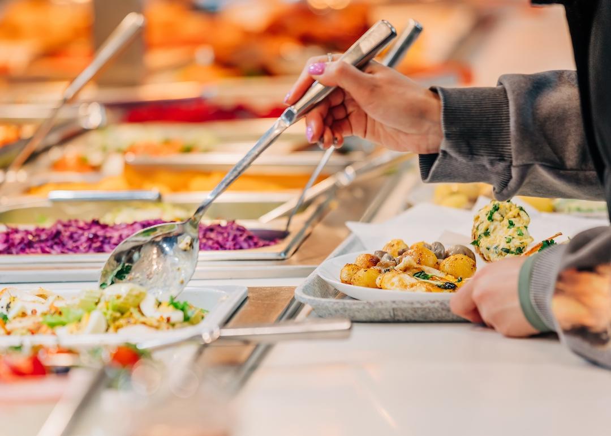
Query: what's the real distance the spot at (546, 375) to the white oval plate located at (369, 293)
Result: roughly 20.4 centimeters
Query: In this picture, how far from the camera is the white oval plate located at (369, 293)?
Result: roughly 120.2 centimeters
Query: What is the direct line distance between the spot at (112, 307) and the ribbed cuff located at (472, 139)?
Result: roughly 41.9 centimeters
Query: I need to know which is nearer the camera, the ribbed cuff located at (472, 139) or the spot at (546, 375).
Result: the spot at (546, 375)
